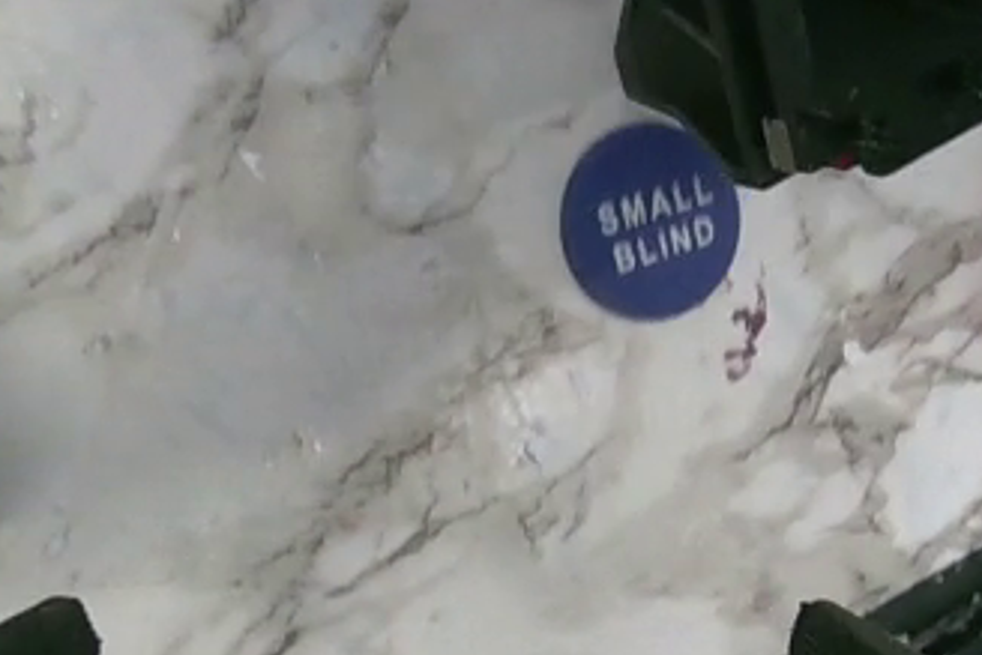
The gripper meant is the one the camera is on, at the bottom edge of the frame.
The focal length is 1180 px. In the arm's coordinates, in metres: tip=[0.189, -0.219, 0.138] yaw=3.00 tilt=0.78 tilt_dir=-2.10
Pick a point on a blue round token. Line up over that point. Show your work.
Blue round token: pixel (651, 207)
Going straight down, the gripper lands at: (267, 475)
Gap right in the picture ≈ 0.093 m
Gap up in the picture ≈ 0.061 m
Picture right, in the arm's axes = (cos(yaw), sin(yaw)) = (cos(3.00), sin(3.00)) = (-0.990, 0.141)
Picture up, in the arm's axes = (-sin(yaw), cos(yaw)) = (-0.141, -0.990)
Move = gap right · picture right + gap up · picture up = 0.093 · (-0.990, 0.141) + 0.061 · (-0.141, -0.990) = (-0.101, -0.047) m
Goal = tip + move = (0.189, -0.219) + (-0.101, -0.047) = (0.088, -0.266) m
Distance to move = √((-0.101)² + (-0.047)²) = 0.111 m
Lined up already (within 0.02 m)? 0.111 ≥ 0.02, so no
